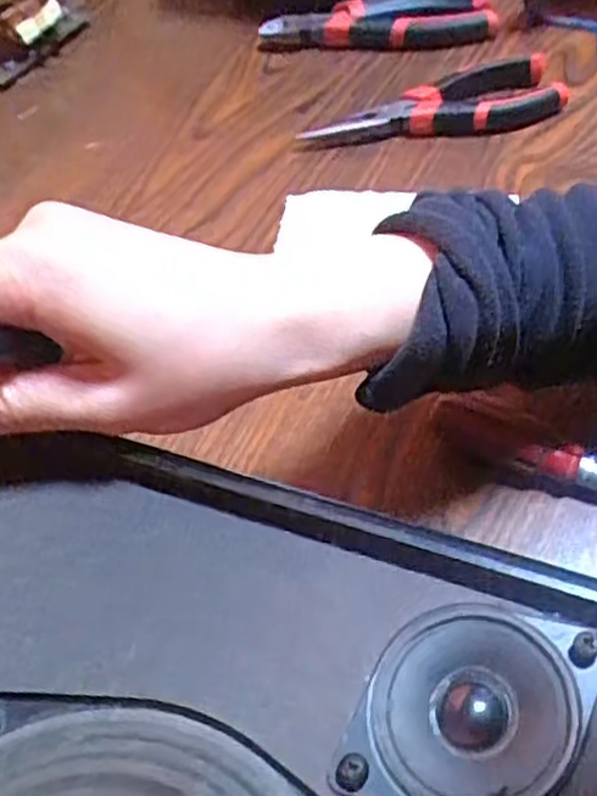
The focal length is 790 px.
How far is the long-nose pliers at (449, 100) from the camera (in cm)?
48.9
